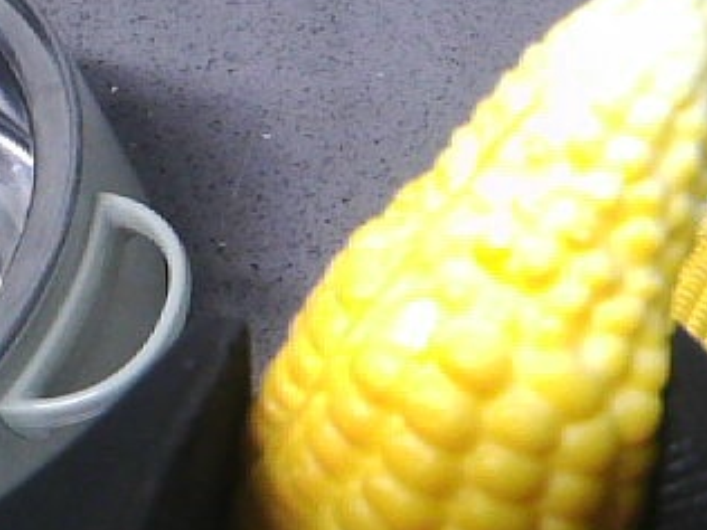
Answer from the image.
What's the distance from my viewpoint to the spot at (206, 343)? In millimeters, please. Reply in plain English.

Along the camera's viewing axis, the spot at (206, 343) is 110 mm out.

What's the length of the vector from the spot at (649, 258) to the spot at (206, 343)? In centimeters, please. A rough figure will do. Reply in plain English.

The direct distance between the spot at (649, 258) and the spot at (206, 343) works out to 4 cm.

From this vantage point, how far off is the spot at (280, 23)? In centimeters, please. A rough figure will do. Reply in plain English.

In camera coordinates, the spot at (280, 23) has a depth of 54 cm.

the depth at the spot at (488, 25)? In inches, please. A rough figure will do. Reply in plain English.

The spot at (488, 25) sits 21 in from the camera.

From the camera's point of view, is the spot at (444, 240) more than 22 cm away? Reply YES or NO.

NO

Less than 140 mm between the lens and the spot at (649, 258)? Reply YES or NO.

YES

